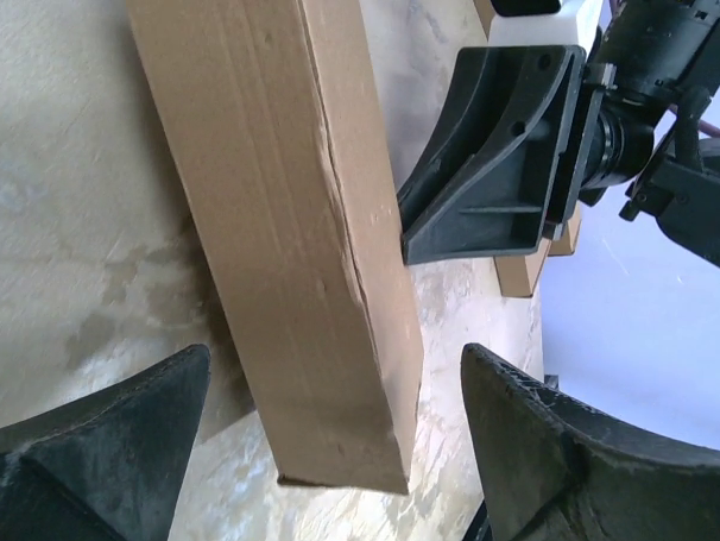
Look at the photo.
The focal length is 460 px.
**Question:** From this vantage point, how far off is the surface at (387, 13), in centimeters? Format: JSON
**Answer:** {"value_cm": 30.9}

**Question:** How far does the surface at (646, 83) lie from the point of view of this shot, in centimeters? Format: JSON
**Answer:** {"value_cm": 25.7}

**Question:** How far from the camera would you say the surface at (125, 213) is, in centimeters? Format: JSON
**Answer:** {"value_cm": 15.9}

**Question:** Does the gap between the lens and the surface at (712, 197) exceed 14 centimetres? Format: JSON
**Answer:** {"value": true}

